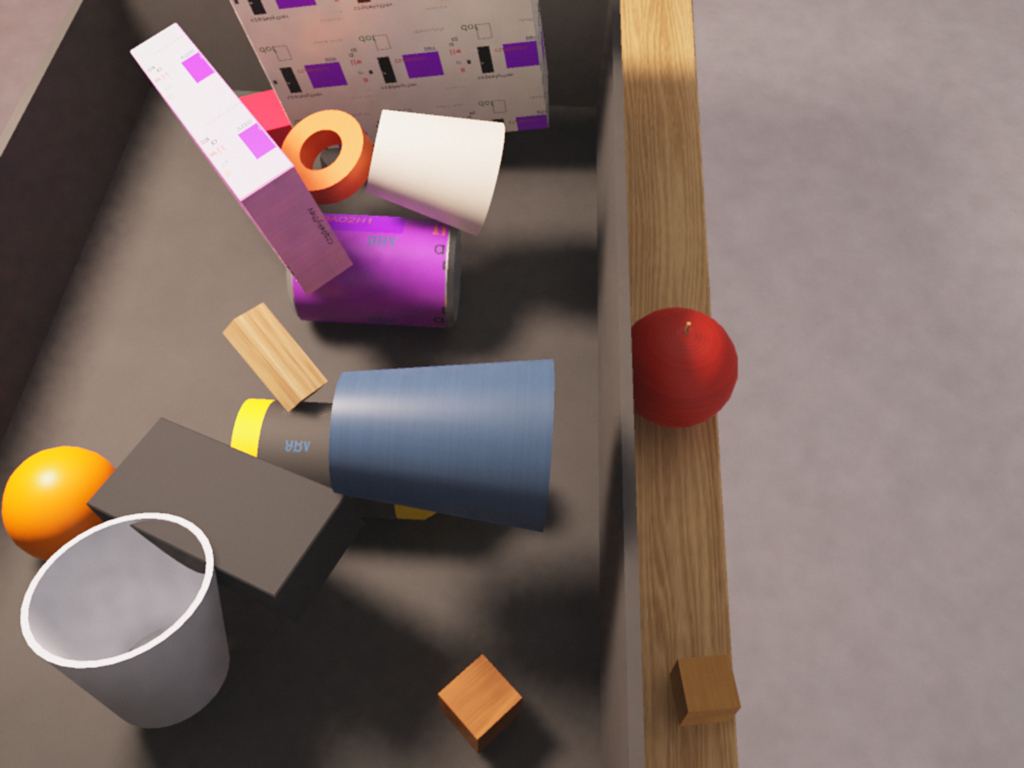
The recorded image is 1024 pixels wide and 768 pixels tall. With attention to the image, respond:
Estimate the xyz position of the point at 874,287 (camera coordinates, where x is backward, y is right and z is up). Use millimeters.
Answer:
(-1642, 646, 172)

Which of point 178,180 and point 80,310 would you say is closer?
point 80,310

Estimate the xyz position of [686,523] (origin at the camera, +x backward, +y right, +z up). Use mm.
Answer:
(-577, 109, -87)

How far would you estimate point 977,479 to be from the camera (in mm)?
1425

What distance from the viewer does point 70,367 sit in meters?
0.631

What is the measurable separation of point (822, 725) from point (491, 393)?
3.256ft

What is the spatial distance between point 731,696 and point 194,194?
0.539 m

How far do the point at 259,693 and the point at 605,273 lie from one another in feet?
1.102

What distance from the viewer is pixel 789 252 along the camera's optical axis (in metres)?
1.686

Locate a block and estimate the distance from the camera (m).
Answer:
(274, 356), 0.528 m

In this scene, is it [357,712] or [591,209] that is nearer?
[357,712]

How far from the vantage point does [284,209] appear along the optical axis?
520mm

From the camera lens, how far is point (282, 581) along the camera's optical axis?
1.430 feet

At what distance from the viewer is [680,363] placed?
0.562 meters

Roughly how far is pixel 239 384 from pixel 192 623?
9.05 inches

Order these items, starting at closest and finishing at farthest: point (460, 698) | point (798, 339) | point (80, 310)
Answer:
point (460, 698) < point (80, 310) < point (798, 339)

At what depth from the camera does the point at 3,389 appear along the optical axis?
1.953 feet

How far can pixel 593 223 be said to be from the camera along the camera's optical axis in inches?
28.25
